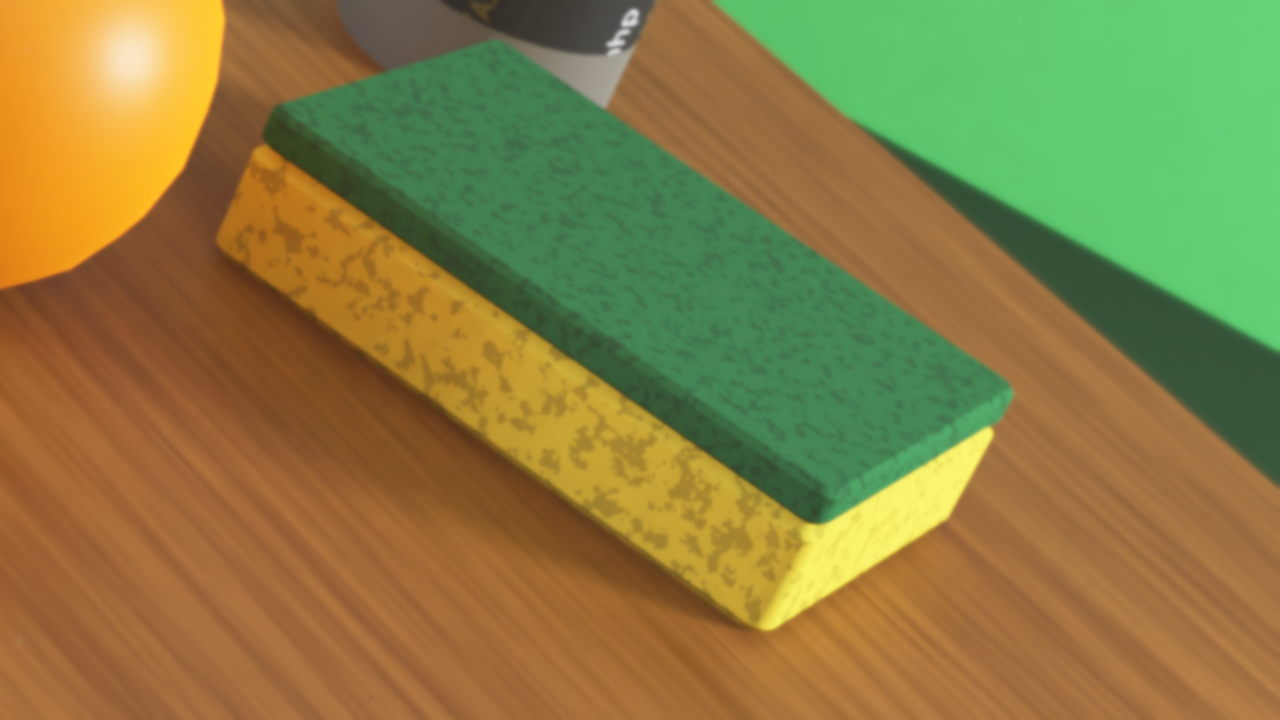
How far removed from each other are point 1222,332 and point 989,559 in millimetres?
924

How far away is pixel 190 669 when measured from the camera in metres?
0.450

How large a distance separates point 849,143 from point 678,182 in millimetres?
113

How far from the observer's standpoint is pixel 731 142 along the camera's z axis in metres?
0.650

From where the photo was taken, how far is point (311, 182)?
52.9 centimetres

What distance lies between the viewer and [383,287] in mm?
526

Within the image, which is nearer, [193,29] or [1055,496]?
[193,29]

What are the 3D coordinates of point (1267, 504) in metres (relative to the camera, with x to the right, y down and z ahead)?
(0.100, 0.023, 0.618)

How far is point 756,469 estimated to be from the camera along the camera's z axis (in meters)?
0.505

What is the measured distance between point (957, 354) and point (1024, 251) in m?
0.905

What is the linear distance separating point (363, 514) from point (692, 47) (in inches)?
7.94

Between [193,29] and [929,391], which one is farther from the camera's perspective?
[929,391]

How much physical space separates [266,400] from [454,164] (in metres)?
0.048

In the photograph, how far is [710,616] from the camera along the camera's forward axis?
0.512 meters

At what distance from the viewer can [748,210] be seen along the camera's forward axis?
566mm

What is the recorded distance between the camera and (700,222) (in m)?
0.555

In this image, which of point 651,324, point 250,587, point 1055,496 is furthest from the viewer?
point 1055,496

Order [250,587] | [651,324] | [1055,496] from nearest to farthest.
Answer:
[250,587] → [651,324] → [1055,496]

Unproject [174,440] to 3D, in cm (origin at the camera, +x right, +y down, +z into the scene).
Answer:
(-5.9, 1.0, 49.2)

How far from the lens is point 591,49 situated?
2.017 feet

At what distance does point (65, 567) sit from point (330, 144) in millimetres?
91

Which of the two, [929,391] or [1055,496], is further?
[1055,496]

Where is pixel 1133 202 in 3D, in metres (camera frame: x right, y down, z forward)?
(0.187, -0.060, 1.472)
